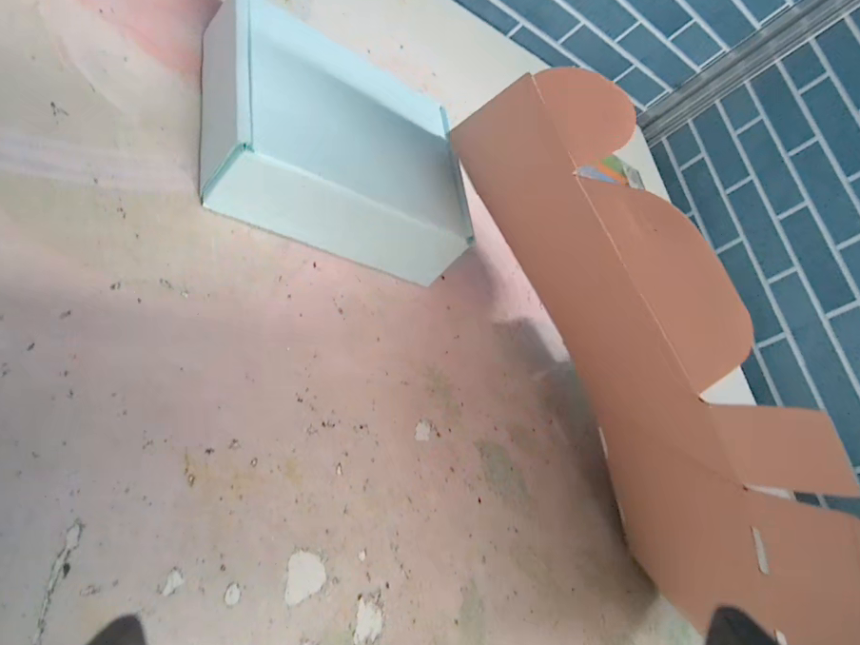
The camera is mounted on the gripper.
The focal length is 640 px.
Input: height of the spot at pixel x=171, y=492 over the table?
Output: about 0.000 meters
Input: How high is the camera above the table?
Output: about 0.243 meters
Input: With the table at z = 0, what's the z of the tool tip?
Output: about 0.164 meters
